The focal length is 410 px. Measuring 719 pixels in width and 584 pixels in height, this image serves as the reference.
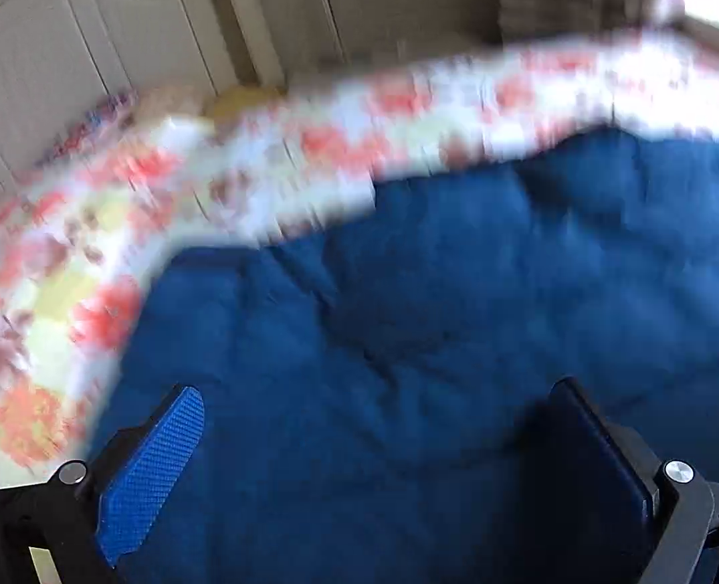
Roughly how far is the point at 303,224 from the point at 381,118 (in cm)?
17.1

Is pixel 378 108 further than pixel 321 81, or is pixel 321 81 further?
pixel 321 81

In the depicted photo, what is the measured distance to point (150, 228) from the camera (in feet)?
1.179

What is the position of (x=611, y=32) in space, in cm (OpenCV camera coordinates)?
(48.4, -49.6, 57.0)

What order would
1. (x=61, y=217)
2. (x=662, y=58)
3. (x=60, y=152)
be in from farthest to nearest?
(x=60, y=152) → (x=662, y=58) → (x=61, y=217)

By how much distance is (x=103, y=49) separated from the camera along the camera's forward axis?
845 millimetres

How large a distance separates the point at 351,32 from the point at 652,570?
1210 millimetres

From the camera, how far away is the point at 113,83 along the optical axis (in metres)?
0.923

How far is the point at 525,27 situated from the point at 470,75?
1.722 ft

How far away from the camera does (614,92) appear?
355 millimetres

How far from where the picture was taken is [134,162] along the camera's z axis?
418 mm

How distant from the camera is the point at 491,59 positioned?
463 mm

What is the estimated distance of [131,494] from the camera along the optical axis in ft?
0.234

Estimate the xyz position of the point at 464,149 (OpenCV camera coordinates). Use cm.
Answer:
(9.1, -12.3, 33.5)

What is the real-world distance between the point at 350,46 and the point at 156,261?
0.955 m

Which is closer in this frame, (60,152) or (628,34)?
(628,34)

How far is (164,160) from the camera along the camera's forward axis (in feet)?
1.412

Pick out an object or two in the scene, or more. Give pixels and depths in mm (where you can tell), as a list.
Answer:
- floral bedspread (41, 310): 265 mm
- blue puffy jacket (442, 330)
